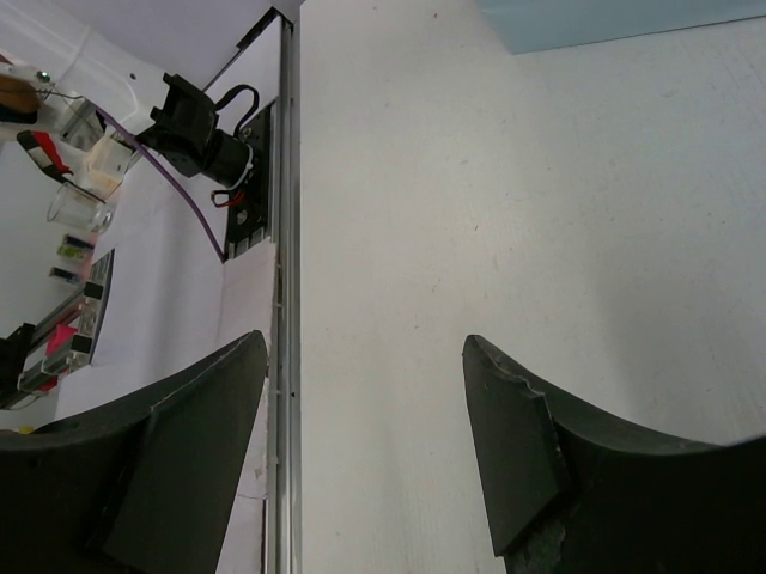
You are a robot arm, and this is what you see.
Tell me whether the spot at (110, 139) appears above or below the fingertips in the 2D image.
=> above
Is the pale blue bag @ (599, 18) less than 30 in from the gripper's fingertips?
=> yes
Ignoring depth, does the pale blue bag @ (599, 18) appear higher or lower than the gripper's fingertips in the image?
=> higher
